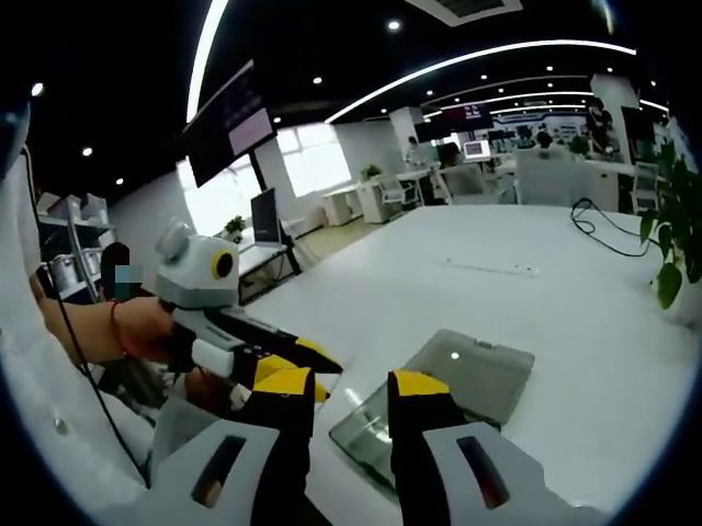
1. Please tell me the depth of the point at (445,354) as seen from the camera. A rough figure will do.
30 cm
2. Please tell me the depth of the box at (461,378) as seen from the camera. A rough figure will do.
25 cm
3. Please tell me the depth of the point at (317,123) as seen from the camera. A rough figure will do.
506 cm
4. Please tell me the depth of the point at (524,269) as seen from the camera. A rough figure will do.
44 cm
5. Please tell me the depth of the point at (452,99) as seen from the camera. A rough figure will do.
451 cm
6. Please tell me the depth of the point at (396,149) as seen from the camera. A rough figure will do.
626 cm
